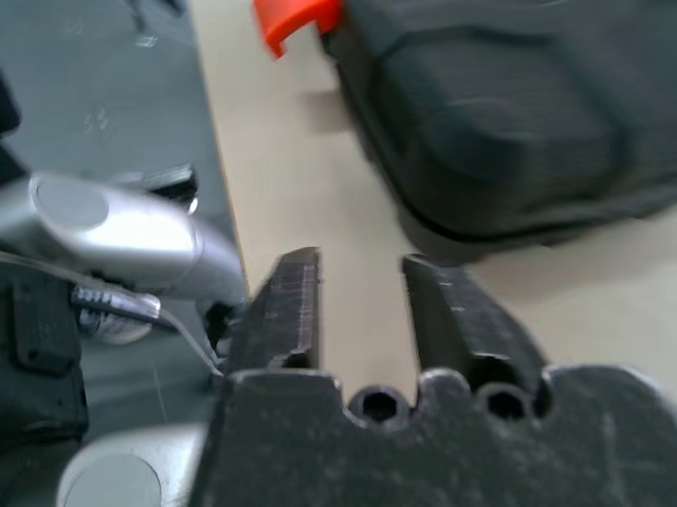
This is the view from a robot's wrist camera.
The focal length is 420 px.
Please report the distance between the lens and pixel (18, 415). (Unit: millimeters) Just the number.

238

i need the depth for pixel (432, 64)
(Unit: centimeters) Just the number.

14.3

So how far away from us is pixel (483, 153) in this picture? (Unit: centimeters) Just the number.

12.8

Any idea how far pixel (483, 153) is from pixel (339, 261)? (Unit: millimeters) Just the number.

75

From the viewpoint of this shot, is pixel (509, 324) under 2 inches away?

nope

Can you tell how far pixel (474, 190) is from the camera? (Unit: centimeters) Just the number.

13.5

